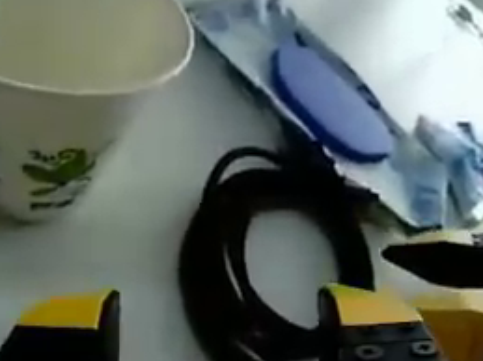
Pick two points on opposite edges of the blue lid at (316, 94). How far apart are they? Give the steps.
Real size ~ 10.7 cm
Edges: (272, 50), (383, 160)
Apparent size = sqrt((383 - 272)**2 + (160 - 50)**2) = 156 px
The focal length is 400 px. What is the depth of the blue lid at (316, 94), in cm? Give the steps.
Depth = focal length * real size / apparent size = 400 * 10.7 / 156 = 27.4 cm
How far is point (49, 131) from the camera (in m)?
0.090
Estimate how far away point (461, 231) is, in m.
0.175
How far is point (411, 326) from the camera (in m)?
0.080
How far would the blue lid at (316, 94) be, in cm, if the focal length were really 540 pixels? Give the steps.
Depth = focal length * real size / apparent size = 540 * 10.7 / 156 = 37.0 cm
